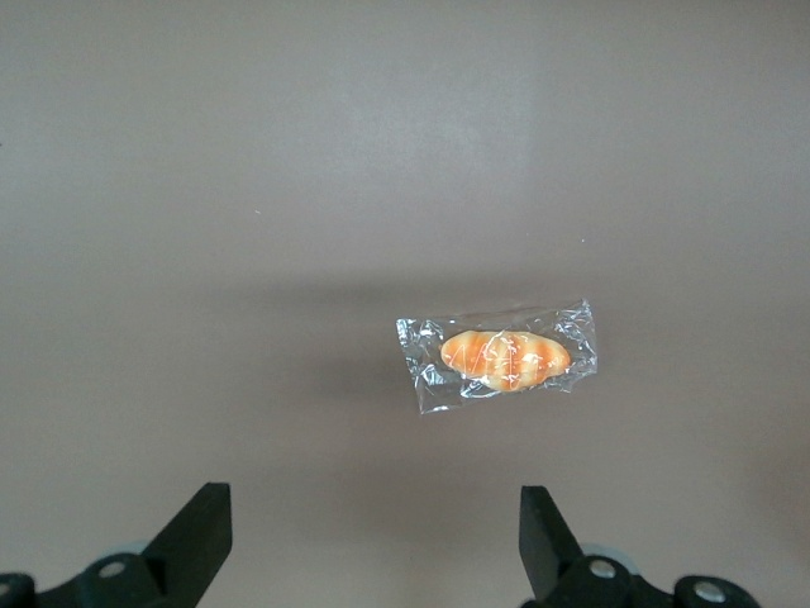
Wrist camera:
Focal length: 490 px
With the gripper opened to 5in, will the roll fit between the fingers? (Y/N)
Y

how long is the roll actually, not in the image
approx. 5.1in

